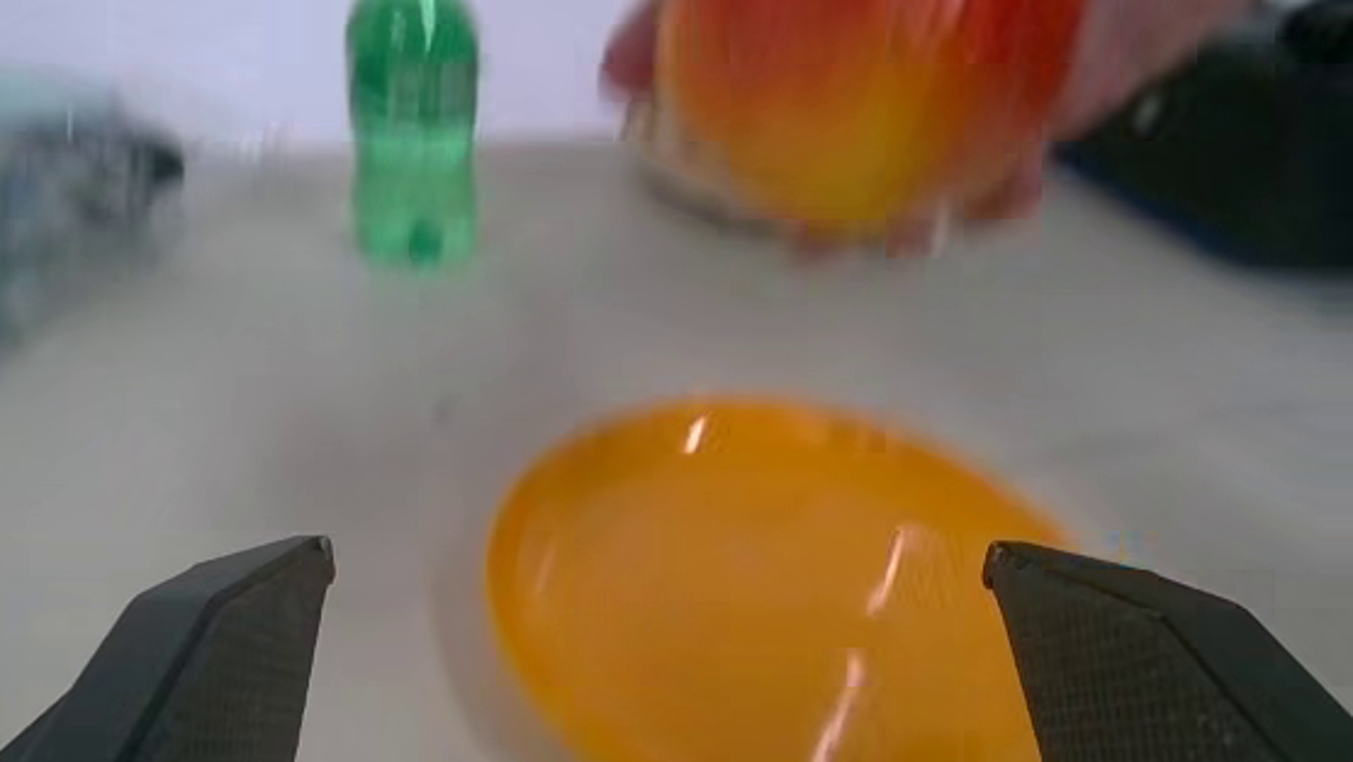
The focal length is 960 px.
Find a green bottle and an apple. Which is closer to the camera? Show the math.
Green bottle: pixel (410, 27), depth ≈ 43.3 cm
Apple: pixel (869, 59), depth ≈ 14.2 cm
Depths: 14.2 < 43.3
Closer to the camera: apple
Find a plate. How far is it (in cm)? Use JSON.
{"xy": [728, 541], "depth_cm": 33.0}
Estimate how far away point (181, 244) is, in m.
0.483
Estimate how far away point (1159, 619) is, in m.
0.076
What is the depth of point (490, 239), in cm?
51.5
